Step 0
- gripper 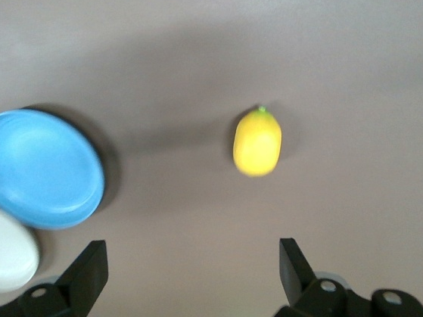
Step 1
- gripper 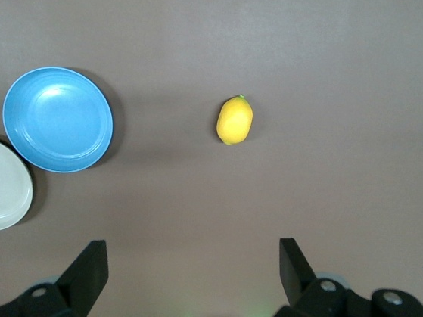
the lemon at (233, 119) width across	6.0 cm
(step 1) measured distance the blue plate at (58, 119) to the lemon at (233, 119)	33.3 cm
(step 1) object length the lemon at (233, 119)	9.2 cm
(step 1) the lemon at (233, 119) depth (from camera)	50.1 cm
